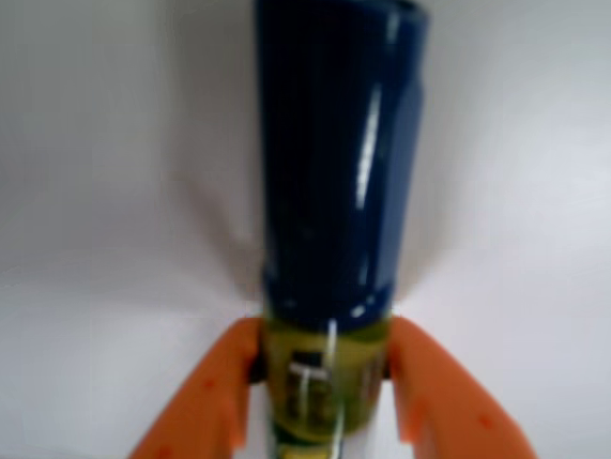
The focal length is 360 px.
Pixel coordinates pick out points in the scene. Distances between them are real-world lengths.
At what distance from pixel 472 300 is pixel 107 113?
0.089m

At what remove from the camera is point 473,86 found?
0.071 meters

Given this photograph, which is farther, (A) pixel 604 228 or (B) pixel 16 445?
(B) pixel 16 445

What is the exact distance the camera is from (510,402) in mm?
102

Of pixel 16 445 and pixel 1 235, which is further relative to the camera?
pixel 16 445

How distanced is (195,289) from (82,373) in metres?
0.037

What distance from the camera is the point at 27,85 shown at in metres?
0.063

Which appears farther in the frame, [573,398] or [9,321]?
[573,398]

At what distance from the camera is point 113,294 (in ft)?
0.253

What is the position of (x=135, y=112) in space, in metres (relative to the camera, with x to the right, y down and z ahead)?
(-0.030, -0.021, 0.065)

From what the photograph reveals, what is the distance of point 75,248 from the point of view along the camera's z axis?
0.073m

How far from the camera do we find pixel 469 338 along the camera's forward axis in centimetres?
9.5

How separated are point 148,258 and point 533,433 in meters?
0.118

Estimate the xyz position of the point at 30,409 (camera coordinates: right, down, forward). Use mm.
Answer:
(-71, 47, 93)

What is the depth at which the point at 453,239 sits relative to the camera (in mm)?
84

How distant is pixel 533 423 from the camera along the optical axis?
0.104m

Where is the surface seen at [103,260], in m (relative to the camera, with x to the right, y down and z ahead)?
(-0.041, 0.006, 0.075)

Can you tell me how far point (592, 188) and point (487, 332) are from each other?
41 millimetres

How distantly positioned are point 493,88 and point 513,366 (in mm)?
72

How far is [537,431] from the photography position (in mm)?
105
